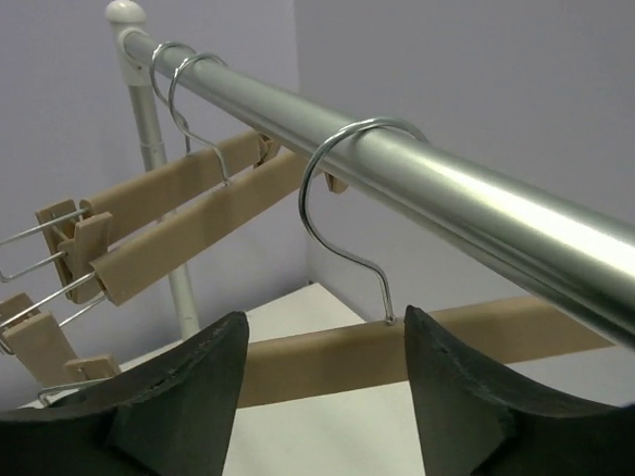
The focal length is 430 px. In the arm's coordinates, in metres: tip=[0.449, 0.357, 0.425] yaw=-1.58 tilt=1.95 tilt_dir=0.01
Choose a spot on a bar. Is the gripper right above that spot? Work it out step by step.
Bar: at (612, 274)
Going straight down, the gripper lands: below the image
Error right in the image ~ 0.052 m
Error up in the image ~ -0.058 m (measured parallel to the ground, though from here the point appears above the landing spot)
Image right, in the arm's axes = (cos(yaw), sin(yaw)) = (cos(-1.58), sin(-1.58)) = (-0.009, -1.000)
Image up, in the arm's axes = (-sin(yaw), cos(yaw)) = (1.000, -0.009)
Move = error right * image right + error up * image up = 0.052 * (-0.009, -1.000) + (-0.058) * (1.000, -0.009) = (-0.058, -0.051) m
New position = tip + move = (0.449, 0.357) + (-0.058, -0.051) = (0.391, 0.306) m
Length of the move = sqrt((-0.058)**2 + (-0.051)**2) = 0.077 m
Lined up (within 0.02 m)? 0.077 >= 0.02, so no
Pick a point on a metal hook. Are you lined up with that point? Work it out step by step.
Metal hook: at (371, 124)
Going straight down, the gripper lands: below the image
Error right in the image ~ 0.013 m
Error up in the image ~ 0.008 m
Image right, in the arm's axes = (cos(yaw), sin(yaw)) = (cos(-1.58), sin(-1.58)) = (-0.009, -1.000)
Image up, in the arm's axes = (-sin(yaw), cos(yaw)) = (1.000, -0.009)
Move = error right * image right + error up * image up = 0.013 * (-0.009, -1.000) + 0.008 * (1.000, -0.009) = (0.008, -0.013) m
New position = tip + move = (0.449, 0.357) + (0.008, -0.013) = (0.457, 0.344) m
Length of the move = sqrt(0.008**2 + (-0.013)**2) = 0.015 m
Lined up (within 0.02 m)? 0.015 < 0.02, so yes
